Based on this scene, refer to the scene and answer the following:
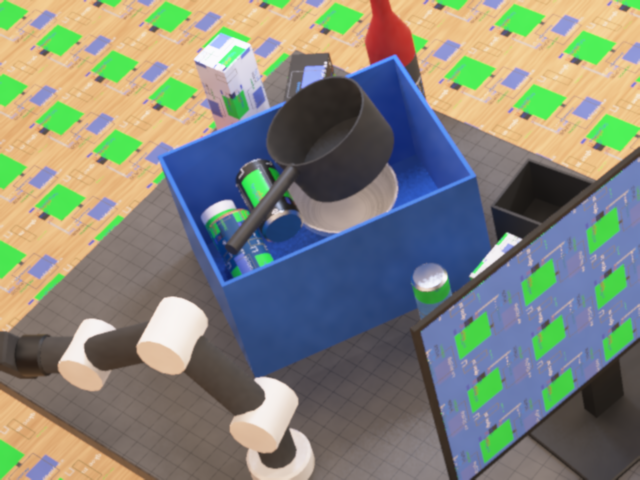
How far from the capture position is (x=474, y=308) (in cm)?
244.1

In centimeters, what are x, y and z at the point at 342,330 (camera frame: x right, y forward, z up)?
(3.4, 298.2, -13.6)

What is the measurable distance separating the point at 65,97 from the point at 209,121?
0.388 meters

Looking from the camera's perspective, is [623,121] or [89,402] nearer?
[89,402]

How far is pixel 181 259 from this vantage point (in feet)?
10.415

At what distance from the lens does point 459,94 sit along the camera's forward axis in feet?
14.665

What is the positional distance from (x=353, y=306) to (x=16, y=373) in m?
0.510

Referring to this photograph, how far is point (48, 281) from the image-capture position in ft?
14.241

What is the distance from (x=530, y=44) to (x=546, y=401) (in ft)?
6.512

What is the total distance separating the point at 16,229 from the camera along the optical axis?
4.466 metres

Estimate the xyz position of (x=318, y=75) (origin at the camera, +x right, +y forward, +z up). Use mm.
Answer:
(-2, 3298, 273)

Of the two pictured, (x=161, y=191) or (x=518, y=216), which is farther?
(x=161, y=191)

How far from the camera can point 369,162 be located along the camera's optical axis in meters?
2.938

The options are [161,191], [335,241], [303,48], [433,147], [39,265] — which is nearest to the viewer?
[335,241]

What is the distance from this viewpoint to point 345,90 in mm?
3013

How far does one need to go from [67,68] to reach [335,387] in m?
2.055

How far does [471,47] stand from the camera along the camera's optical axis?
4.563 metres
